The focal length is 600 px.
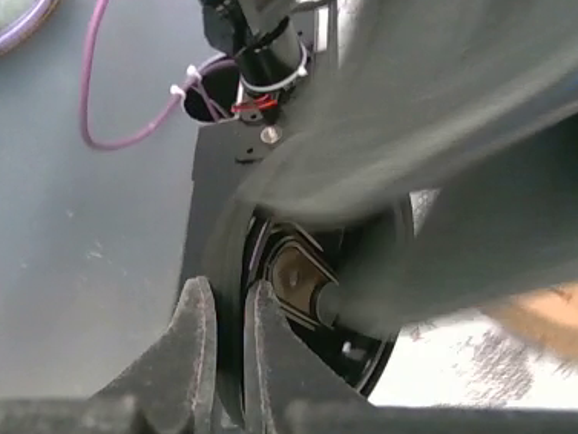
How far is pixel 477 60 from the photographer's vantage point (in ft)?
0.299

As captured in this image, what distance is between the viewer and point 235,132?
21.95 inches

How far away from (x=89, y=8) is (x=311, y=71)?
1.245ft

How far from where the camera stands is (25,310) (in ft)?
1.717

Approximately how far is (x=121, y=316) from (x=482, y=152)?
1.440 ft

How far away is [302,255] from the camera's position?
0.567ft

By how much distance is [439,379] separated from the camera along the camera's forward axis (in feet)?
1.256

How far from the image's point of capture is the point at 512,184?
5.10 inches

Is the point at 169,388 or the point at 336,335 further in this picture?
the point at 336,335

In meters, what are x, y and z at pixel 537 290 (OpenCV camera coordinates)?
(0.048, 0.014, 0.120)

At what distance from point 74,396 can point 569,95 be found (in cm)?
45.4

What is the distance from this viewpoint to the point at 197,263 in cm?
49.0

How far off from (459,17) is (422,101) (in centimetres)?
1.6

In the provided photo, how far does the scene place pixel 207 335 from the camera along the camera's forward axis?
105mm

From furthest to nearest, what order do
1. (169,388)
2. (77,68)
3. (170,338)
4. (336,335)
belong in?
(77,68), (336,335), (170,338), (169,388)

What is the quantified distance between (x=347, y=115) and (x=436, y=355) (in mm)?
323

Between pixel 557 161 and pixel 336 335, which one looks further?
pixel 336 335

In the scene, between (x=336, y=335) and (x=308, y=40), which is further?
(x=308, y=40)

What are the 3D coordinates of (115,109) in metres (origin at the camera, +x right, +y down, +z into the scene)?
(-0.187, -0.116, 0.637)

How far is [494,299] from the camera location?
121 millimetres

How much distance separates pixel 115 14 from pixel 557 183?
0.720 meters

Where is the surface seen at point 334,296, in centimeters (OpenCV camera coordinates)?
(1.4, 2.4, 18.4)

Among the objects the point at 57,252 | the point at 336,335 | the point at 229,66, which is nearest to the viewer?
the point at 336,335
